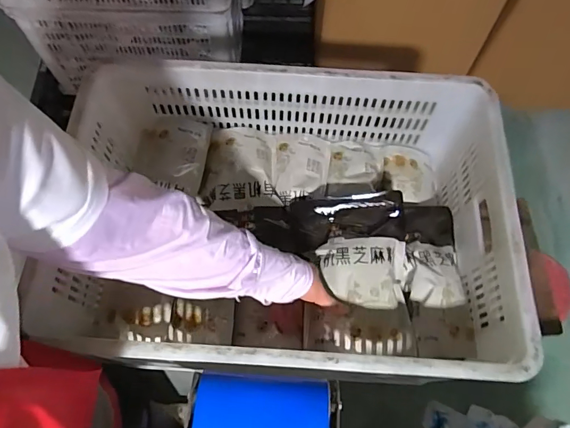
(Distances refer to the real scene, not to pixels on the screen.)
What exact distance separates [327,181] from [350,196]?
0.082 m

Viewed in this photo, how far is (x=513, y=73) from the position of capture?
1.326m

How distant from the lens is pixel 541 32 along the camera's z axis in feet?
3.888

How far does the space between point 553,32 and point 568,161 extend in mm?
589

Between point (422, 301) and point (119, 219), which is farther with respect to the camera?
point (422, 301)

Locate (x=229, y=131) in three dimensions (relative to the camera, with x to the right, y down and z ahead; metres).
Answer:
(-0.097, -0.145, 0.752)

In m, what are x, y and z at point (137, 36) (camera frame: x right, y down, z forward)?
(-0.406, -0.486, 1.167)

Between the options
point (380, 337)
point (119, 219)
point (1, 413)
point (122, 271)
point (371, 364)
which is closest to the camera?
point (1, 413)

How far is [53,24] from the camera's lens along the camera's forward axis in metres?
1.124

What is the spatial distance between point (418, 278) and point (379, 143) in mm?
282

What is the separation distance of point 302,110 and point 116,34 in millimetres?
735

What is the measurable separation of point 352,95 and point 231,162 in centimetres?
22.8

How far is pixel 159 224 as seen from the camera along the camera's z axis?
0.377 meters

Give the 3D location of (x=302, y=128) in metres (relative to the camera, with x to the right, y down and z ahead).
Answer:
(0.031, -0.152, 0.754)

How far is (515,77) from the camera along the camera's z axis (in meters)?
1.330

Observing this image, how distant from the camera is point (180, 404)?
3.781 feet

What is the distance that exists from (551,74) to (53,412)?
1487mm

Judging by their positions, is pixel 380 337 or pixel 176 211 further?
pixel 380 337

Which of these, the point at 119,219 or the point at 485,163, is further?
the point at 485,163

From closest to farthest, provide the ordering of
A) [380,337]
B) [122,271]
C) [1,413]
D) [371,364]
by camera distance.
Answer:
[1,413] → [122,271] → [371,364] → [380,337]

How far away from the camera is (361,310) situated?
22.82 inches

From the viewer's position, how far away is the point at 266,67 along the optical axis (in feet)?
2.082

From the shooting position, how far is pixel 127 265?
36.1 cm
